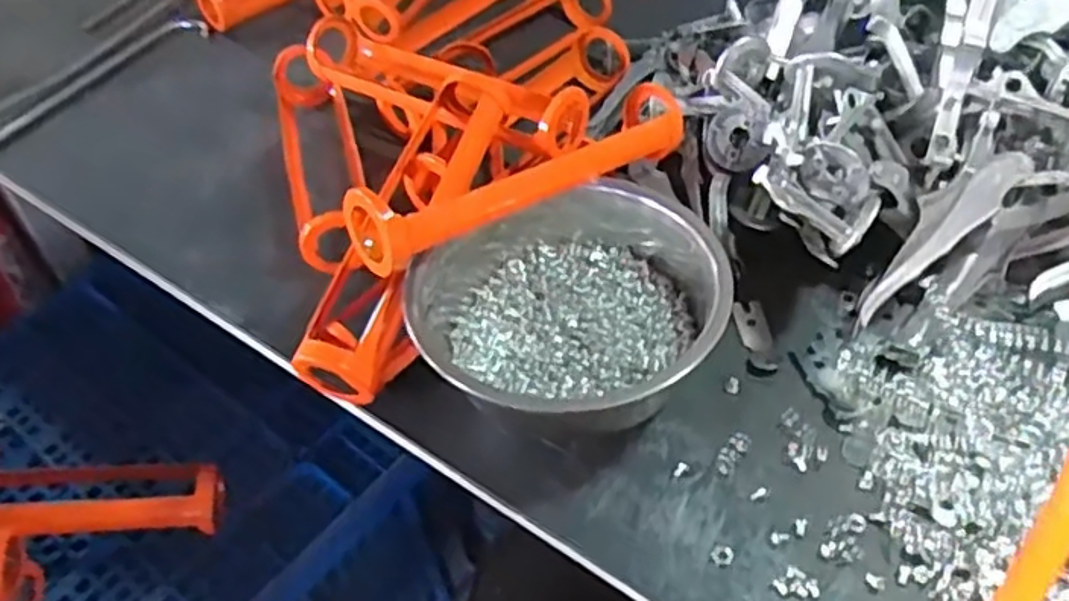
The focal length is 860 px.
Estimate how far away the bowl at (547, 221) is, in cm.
53.1
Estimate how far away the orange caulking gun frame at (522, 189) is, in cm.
55.5
